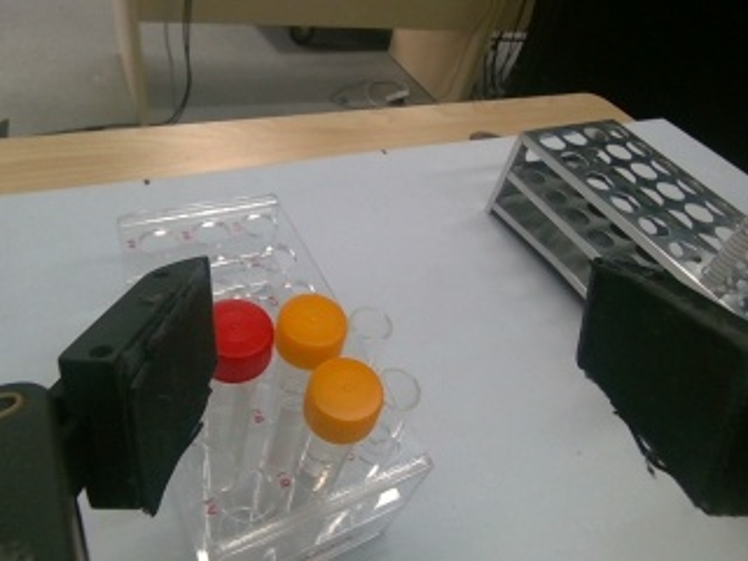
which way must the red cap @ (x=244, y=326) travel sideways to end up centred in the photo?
Right.
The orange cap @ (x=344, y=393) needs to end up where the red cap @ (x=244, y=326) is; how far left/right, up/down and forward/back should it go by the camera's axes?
2.7cm left, 1.8cm up, 0.2cm forward.
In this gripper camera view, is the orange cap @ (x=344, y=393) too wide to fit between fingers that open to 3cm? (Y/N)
N.
